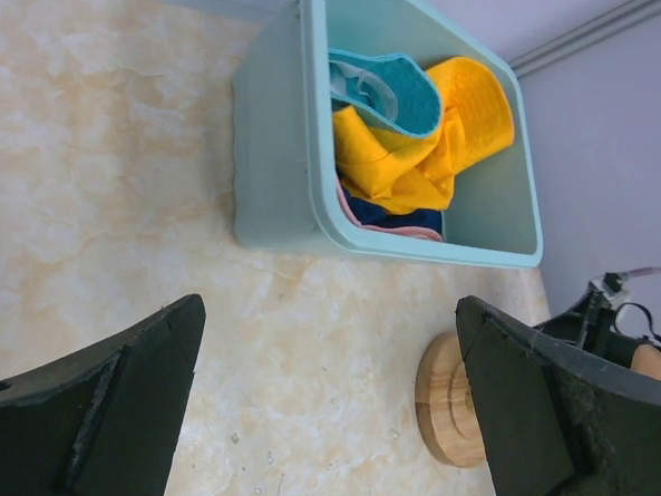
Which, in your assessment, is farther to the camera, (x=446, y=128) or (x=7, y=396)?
(x=446, y=128)

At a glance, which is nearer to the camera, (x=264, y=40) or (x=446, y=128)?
(x=264, y=40)

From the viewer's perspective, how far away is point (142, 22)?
345mm

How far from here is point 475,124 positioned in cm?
44.5

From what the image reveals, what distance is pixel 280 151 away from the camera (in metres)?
0.295

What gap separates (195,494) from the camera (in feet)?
1.006

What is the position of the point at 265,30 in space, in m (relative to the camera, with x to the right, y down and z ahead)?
(-0.049, -0.165, 0.330)

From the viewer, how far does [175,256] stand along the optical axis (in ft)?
1.077

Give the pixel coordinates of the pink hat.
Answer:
[411,232]

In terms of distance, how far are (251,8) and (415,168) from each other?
226 millimetres

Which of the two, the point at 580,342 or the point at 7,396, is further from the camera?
the point at 580,342

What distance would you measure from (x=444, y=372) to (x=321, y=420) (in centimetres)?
16.4

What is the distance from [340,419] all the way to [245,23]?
38.6cm

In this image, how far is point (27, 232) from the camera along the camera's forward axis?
0.880ft

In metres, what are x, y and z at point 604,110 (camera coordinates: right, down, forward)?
(0.443, -0.222, 0.701)

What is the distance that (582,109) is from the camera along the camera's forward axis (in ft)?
2.375

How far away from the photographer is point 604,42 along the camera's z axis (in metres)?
0.685

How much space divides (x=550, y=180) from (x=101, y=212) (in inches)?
28.97
